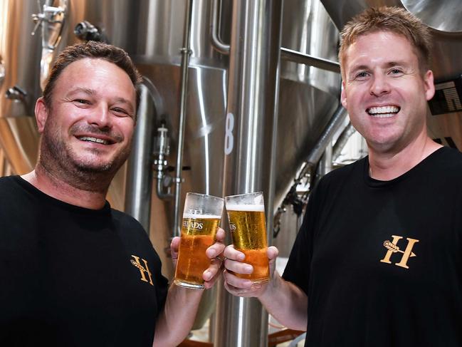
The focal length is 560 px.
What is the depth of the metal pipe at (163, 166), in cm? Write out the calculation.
Edges: (160, 125), (165, 200)
Physical size: about 36.8 cm
Size in pixels = sqrt((165 - 160)^2 + (200 - 125)^2) = 75 px
Distance from the camera = focal length * physical size / size in pixels = 560 * 36.8 / 75 = 274.8 cm
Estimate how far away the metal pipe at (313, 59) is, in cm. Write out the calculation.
Edges: (280, 52), (339, 68)
Physical size: about 27.5 cm
Size in pixels = sqrt((339 - 280)^2 + (68 - 52)^2) = 61 px
Distance from the camera = focal length * physical size / size in pixels = 560 * 27.5 / 61 = 252.5 cm
